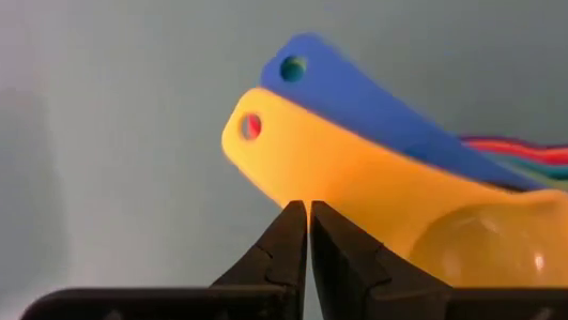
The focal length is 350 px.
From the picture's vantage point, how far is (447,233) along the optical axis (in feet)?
0.325

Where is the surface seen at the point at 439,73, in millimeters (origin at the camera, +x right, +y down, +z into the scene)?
(73, -41, 164)

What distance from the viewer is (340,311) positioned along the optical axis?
73 millimetres

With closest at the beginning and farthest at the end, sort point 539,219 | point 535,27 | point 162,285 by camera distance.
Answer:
1. point 539,219
2. point 535,27
3. point 162,285

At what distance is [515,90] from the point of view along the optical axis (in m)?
0.157

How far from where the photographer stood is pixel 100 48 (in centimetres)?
20.9

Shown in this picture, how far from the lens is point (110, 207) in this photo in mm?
216

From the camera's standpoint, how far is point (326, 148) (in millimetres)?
108

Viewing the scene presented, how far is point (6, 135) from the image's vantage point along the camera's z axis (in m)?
0.233

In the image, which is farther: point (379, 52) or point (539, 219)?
point (379, 52)

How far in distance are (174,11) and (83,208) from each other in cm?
13.7

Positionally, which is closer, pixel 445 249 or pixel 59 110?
pixel 445 249

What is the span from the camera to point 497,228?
9.6 cm

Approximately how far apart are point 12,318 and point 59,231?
0.265ft

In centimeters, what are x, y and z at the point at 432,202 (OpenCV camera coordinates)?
(4.1, 1.2, 9.7)

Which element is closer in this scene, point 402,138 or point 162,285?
point 402,138

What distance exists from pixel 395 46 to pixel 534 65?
0.198ft

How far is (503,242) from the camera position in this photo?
0.316 feet

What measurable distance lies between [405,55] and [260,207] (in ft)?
0.353

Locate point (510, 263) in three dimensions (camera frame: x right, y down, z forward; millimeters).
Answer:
(63, 29, 97)

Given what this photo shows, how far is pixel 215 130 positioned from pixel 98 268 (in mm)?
122

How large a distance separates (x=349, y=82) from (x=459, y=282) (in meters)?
0.068

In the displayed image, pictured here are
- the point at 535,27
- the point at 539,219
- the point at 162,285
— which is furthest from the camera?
the point at 162,285
